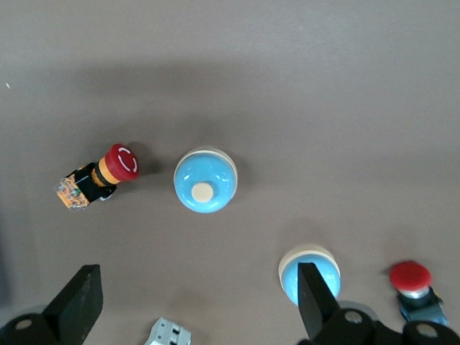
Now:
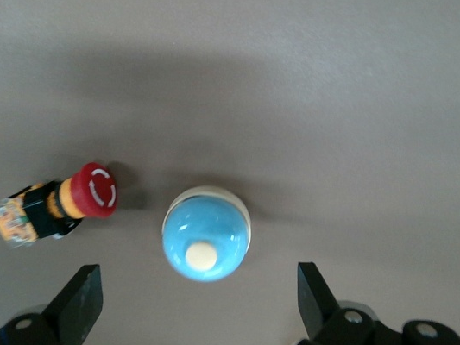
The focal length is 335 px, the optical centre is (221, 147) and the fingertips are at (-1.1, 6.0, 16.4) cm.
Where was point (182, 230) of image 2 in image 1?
[187, 178]
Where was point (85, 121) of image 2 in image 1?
[107, 116]
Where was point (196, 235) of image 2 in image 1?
[197, 179]
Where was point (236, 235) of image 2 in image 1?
[226, 176]
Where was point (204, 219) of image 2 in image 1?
[202, 168]
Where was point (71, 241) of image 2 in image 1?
[112, 202]
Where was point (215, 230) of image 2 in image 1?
[210, 174]
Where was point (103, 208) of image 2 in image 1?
[130, 172]
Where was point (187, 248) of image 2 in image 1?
[192, 188]
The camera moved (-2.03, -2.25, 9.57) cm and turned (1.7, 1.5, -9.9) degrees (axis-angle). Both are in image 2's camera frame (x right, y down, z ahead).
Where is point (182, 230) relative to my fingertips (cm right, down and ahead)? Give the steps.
Match in image 1: (187, 178)
Lens distortion: small
With the camera's turn undone = (187, 178) rotated by (-1.7, -1.5, 9.9) degrees = (172, 181)
Parallax in y = 181 - 230 = -49 px
Pixels from centre = 181 - 147 = 34 px
Depth = (focal length · move down - pixels from centre · move ahead) / parallax = (335 · (-2.25) - 34 · 9.57) / (-49) = (-753.75 - 325.38) / (-49) = -1079.13 / (-49) = 22.0 cm
Right of the camera = (x - centre x) · depth / focal length = (182 - 221) · 22.0 / 335 = -2.6 cm
Down from the camera = (y - centre y) · depth / focal length = (230 - 147) · 22.0 / 335 = 5.5 cm
From the fingertips = (right, down, depth) - fingertips = (-2.6, 5.5, 22.0) - (-1.1, 6.0, 16.4) = (-1.5, -0.5, 5.6) cm
Between the fingers? no
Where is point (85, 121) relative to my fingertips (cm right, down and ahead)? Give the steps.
Match in image 1: (107, 116)
Lens distortion: small
With the camera's turn undone = (107, 116) rotated by (-1.7, -1.5, 9.9) degrees = (104, 106)
Parallax in x = 104 - 85 = 19 px
Pixels from centre = 104 - 221 = -117 px
Depth = (focal length · move right - pixels from centre · move ahead) / parallax = (335 · (-2.03) - (-117) · 9.57) / 19 = (-680.05 - (-1119.69)) / 19 = 439.64 / 19 = 23.1 cm
Right of the camera = (x - centre x) · depth / focal length = (85 - 221) · 23.1 / 335 = -9.4 cm
Down from the camera = (y - centre y) · depth / focal length = (121 - 147) · 23.1 / 335 = -1.8 cm
From the fingertips = (right, down, depth) - fingertips = (-9.4, -1.8, 23.1) - (-1.1, 6.0, 16.4) = (-8.3, -7.8, 6.7) cm
Between the fingers? no
